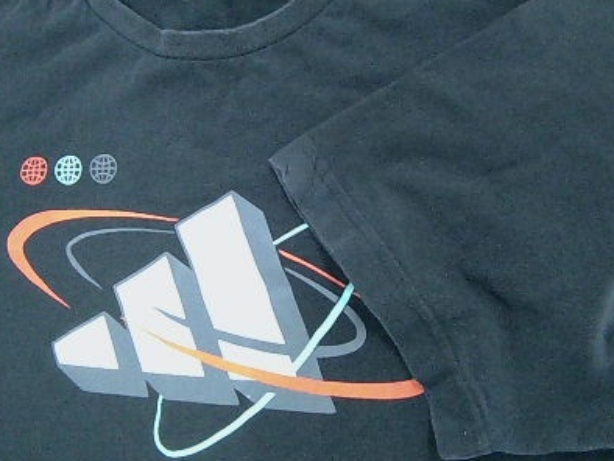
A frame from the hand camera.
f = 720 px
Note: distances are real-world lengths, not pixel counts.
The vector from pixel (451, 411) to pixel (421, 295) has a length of 2.2 inches.
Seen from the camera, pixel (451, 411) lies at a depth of 13.3 inches.
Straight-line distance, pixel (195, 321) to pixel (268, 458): 3.2 inches.
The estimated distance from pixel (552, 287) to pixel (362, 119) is 5.0 inches.
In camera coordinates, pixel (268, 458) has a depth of 14.4 inches.
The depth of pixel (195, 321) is 15.3 inches.
